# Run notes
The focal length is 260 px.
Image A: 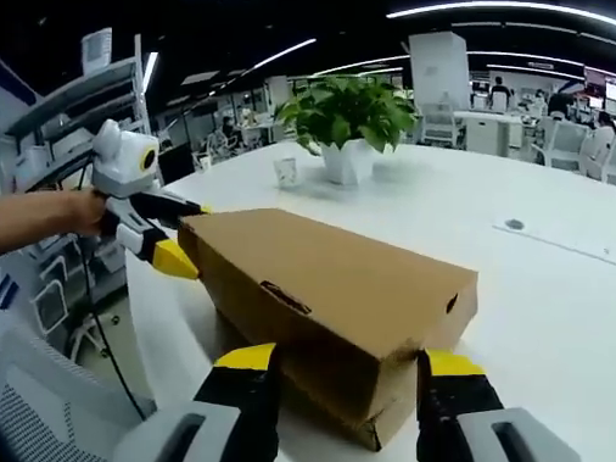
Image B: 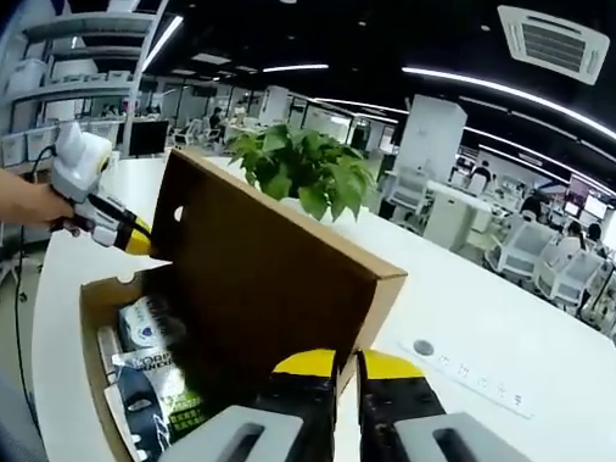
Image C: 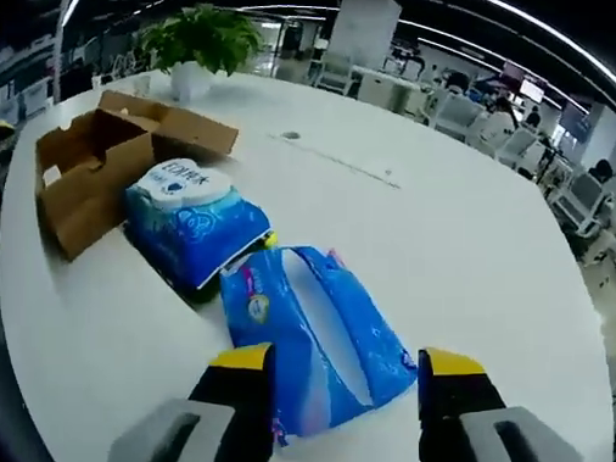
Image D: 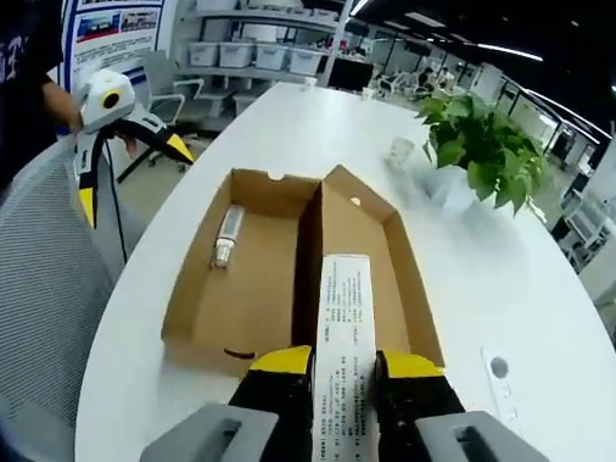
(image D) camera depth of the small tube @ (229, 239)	0.368 m.
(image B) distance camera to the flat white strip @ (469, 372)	0.330 m.
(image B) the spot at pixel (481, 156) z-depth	4.933 m.
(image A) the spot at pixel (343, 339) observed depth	0.092 m.
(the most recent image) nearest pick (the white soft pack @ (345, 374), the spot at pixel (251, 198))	The white soft pack @ (345, 374).
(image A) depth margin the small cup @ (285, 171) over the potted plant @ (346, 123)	0.206 m.
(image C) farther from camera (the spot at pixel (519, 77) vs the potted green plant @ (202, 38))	The spot at pixel (519, 77).
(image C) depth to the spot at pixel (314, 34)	4.670 m.
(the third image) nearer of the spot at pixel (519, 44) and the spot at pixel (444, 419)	The spot at pixel (444, 419).
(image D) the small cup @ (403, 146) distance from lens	0.683 m.
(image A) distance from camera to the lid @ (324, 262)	0.153 m.
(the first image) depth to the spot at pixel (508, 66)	3.771 m.
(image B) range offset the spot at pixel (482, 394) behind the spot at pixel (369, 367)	0.192 m.
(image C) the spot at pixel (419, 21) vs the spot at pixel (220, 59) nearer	The spot at pixel (220, 59).
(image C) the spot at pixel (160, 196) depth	0.189 m.
